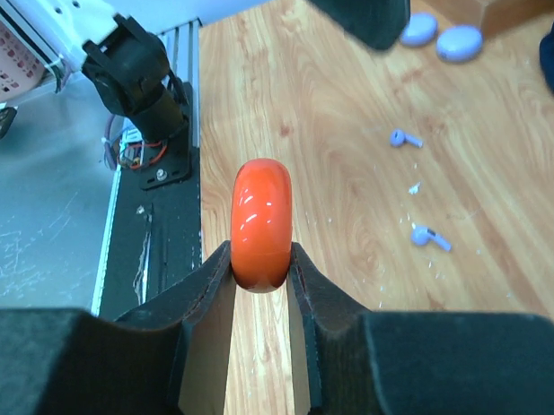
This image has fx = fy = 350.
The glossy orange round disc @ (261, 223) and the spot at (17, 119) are 75 cm apart.
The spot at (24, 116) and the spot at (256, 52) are 47 cm apart.
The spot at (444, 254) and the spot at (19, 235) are 52 cm apart.
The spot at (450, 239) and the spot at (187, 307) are 28 cm apart.
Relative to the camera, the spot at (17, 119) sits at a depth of 66 cm.
